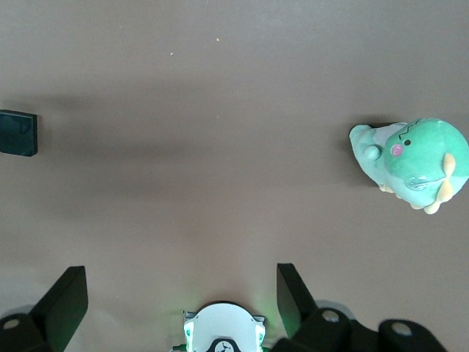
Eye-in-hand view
to reach the toy located at (x=415, y=160) the gripper should move how much each direction in its frame
Answer: right: 29.6 cm, up: 1.9 cm, forward: 26.4 cm
